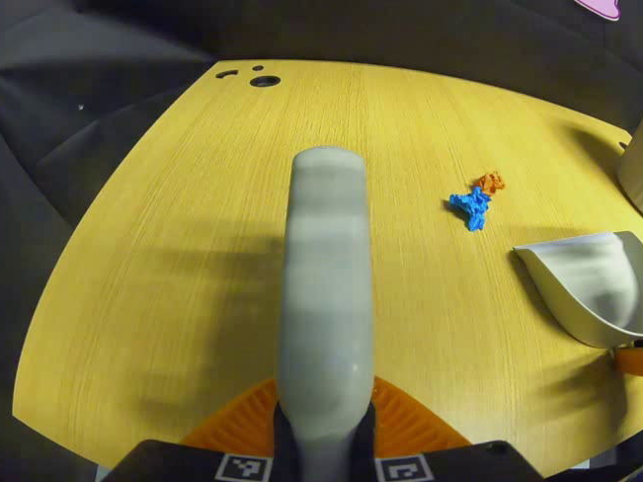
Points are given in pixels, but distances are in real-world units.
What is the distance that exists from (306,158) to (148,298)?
0.667 ft

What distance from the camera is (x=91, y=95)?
0.429 meters

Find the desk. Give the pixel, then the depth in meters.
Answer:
(183, 269), 0.269 meters

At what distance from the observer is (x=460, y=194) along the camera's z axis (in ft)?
1.100

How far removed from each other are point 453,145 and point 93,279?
0.474 metres

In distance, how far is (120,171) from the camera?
338mm

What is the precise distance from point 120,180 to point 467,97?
601mm

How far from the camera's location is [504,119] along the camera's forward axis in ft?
1.523

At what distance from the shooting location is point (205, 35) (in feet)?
1.519

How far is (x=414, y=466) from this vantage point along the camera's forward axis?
2.53 inches

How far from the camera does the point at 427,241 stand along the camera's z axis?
295mm

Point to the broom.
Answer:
(327, 269)

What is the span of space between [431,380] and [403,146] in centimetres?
31.6

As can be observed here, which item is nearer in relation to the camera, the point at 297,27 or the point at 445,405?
the point at 445,405

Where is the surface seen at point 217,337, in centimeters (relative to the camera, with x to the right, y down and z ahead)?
(-8.2, 8.6, 22.9)

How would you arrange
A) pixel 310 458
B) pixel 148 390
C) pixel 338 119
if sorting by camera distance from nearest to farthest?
pixel 310 458 → pixel 148 390 → pixel 338 119

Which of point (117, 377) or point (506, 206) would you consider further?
point (506, 206)

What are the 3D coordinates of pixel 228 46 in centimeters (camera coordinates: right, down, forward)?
(-18.7, -44.3, 50.5)

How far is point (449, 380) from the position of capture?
0.691ft
